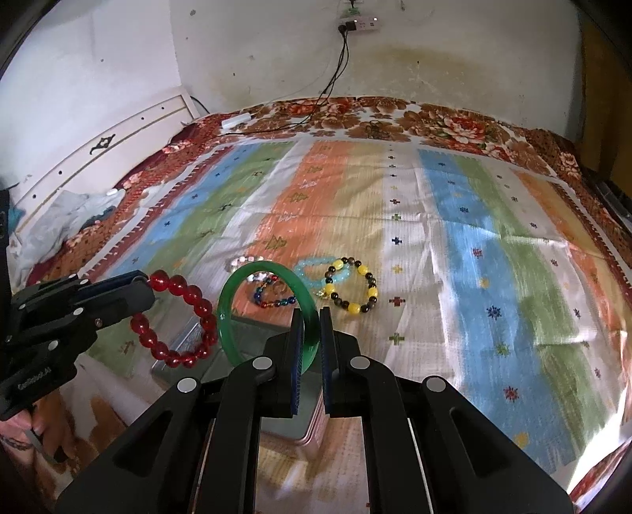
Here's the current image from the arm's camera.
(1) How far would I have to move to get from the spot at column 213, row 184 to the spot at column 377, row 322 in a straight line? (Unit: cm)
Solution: 52.8
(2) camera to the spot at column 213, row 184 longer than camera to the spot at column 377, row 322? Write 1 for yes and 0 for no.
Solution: 1
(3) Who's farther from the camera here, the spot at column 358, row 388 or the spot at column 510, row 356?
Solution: spot at column 510, row 356
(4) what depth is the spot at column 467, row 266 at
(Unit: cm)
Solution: 31.5
